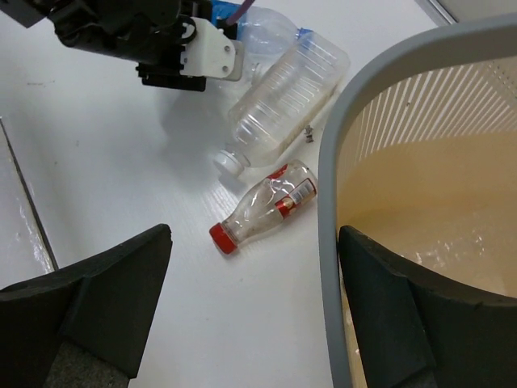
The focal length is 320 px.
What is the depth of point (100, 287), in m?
0.087
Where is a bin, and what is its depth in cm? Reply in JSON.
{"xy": [455, 100], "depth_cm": 19.7}
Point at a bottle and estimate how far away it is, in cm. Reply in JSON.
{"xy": [287, 189], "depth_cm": 39.5}
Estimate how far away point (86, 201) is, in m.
0.430
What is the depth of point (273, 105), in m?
0.411
